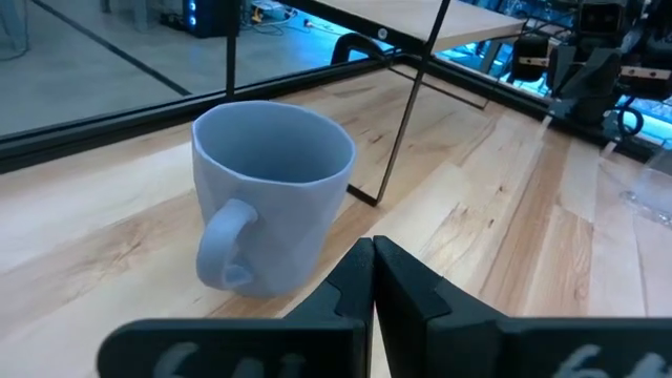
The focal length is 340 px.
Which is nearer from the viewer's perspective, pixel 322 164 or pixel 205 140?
pixel 205 140

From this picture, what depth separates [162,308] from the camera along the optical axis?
19.8cm

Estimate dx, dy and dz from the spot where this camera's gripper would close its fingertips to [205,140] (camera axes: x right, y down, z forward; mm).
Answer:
(-84, -48, 78)

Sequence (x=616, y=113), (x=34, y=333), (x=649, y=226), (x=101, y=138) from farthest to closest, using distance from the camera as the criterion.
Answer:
1. (x=616, y=113)
2. (x=649, y=226)
3. (x=101, y=138)
4. (x=34, y=333)

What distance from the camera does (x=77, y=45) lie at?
243.8cm

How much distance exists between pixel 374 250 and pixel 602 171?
1.837 feet

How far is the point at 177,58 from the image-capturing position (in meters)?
2.67

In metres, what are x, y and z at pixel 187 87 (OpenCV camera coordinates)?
(-1.033, -0.716, 2.303)

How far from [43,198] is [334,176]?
223mm

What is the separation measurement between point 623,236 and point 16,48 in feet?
10.47

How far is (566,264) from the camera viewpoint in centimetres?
31.2

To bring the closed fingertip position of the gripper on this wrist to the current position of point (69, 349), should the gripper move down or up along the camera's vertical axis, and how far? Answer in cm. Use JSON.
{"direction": "down", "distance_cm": 6.0}

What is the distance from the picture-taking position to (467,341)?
0.04m

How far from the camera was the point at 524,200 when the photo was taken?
0.39 meters

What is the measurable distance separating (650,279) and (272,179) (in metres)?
0.36

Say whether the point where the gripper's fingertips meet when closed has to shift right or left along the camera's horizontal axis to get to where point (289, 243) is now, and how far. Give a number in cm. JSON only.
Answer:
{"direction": "left", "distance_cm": 3.6}

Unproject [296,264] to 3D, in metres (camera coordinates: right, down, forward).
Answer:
(-0.025, 0.042, 0.200)

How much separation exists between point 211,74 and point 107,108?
2.828ft

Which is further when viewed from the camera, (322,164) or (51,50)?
(51,50)

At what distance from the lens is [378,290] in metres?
0.09

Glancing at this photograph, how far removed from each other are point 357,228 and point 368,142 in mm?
158

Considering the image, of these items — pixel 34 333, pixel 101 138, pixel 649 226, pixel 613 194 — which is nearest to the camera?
pixel 34 333

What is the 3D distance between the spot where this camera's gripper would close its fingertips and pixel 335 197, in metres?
0.07

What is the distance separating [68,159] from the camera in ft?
0.91

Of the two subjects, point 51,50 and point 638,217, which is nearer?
point 638,217

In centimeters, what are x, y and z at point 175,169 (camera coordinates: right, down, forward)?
(-14.4, -2.0, 29.8)

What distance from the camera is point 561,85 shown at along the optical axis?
42.2cm
